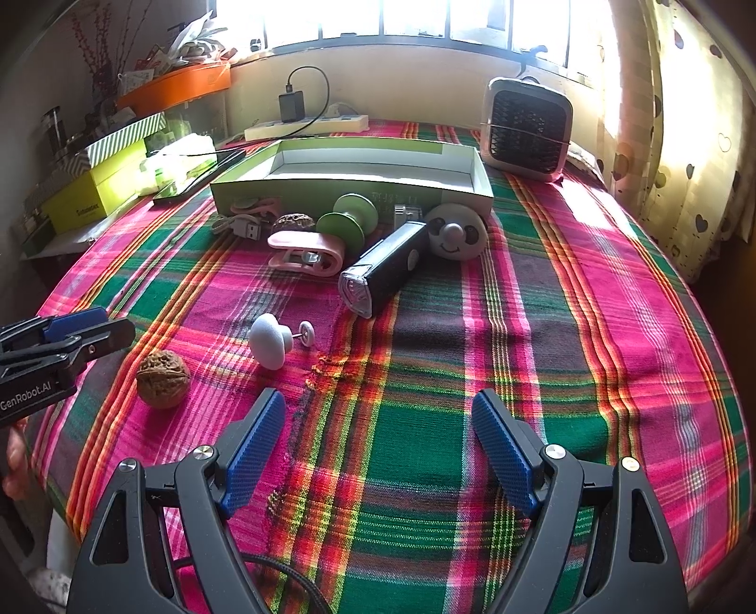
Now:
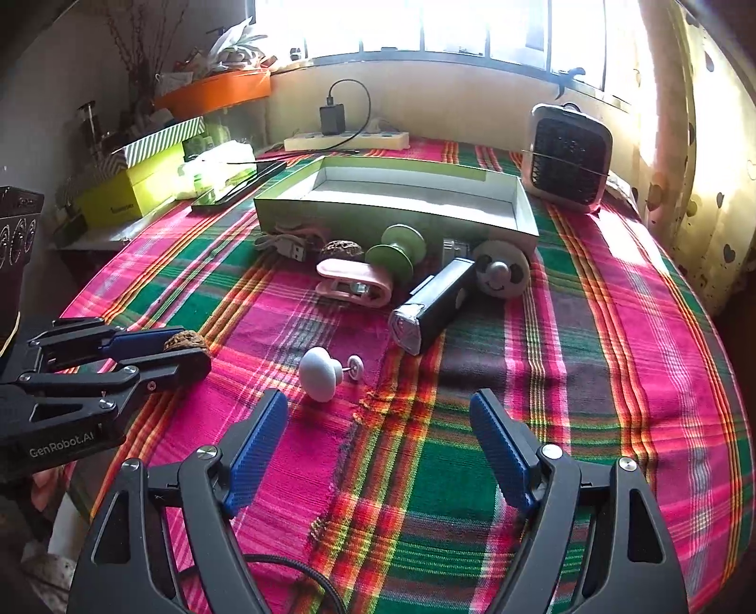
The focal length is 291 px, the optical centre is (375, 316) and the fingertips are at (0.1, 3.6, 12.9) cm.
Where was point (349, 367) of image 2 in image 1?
[300, 333]
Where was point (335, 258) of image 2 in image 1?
[286, 230]
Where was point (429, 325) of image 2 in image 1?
[379, 286]
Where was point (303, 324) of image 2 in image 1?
[256, 297]
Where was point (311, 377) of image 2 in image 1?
[260, 345]
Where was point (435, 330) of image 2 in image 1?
[388, 293]
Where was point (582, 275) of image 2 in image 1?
[544, 237]
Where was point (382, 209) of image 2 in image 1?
[334, 182]
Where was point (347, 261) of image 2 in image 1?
[299, 232]
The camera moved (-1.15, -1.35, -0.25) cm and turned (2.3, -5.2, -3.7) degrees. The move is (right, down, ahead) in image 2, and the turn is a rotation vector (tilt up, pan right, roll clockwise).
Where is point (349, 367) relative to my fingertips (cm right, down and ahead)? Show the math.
Match in image 1: (300, 333)
Lens distortion: small
With the camera's turn undone = (300, 333) rotated by (-2.3, 5.2, 3.7) degrees = (326, 340)
Parallax in y = 340 - 367 = -27 px
Pixels from centre = 340 - 316 = 24 px
Depth = (focal length * move down - pixels from centre * move ahead) / parallax = (291 * (-1.35) - 24 * (-0.25)) / (-27) = (-392.85 - (-6)) / (-27) = -386.85 / (-27) = 14.3 cm
Right of the camera = (x - centre x) * depth / focal length = (349 - 375) * 14.3 / 291 = -1.3 cm
Down from the camera = (y - centre y) * depth / focal length = (367 - 316) * 14.3 / 291 = 2.5 cm
Offset = (right, down, depth) - fingertips = (-1.3, 2.5, 14.3) - (0.1, 3.6, 12.9) = (-1.4, -1.1, 1.4) cm
Is that point where the fingertips would close? no
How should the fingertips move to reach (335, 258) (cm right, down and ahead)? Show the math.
Match in image 1: (286, 230)
Lens distortion: too large to triangulate
Estimated depth ~ 18.6 cm
Right of the camera ~ -2.7 cm
Down from the camera ~ -3.8 cm
Offset = (right, down, depth) - fingertips = (-2.7, -3.8, 18.6) - (0.1, 3.6, 12.9) = (-2.8, -7.4, 5.7) cm
Is that point where the fingertips would close? no
